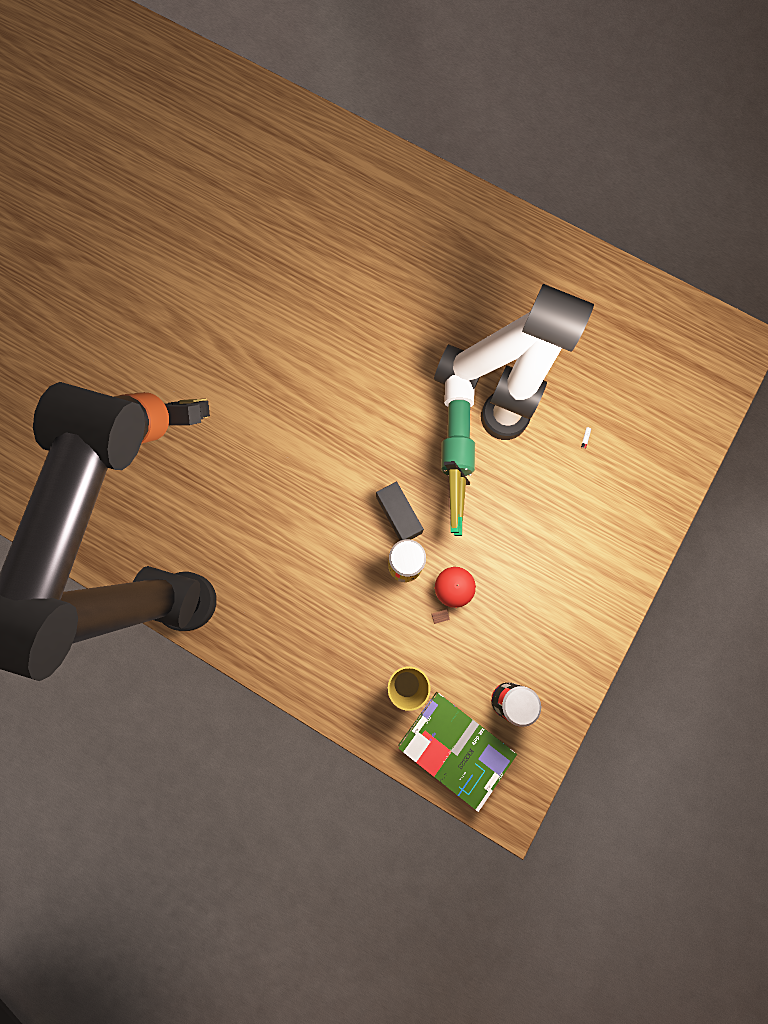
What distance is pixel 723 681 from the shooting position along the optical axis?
6.139ft

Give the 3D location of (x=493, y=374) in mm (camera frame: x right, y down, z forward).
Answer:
(228, -286, 1332)

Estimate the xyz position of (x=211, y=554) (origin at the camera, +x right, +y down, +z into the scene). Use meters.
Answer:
(-0.338, 0.083, 1.255)

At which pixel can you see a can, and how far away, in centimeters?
[406,560], 113.1 centimeters

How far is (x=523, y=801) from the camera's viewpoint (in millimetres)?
1167

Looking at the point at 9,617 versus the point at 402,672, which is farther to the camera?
the point at 402,672

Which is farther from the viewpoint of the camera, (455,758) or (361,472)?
(361,472)

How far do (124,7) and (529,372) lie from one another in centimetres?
136.3

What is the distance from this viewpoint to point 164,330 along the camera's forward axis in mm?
1349

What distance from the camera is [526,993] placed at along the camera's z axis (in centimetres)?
170.8

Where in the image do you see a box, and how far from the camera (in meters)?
[399, 512], 1.218 meters

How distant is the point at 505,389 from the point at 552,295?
24.4cm

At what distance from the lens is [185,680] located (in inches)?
73.44

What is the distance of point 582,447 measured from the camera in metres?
1.29

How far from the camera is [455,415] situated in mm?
1206

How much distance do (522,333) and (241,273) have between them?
2.254 feet

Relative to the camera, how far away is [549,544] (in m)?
1.26

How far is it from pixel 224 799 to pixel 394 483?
1.14 meters

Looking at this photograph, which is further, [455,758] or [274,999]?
[274,999]
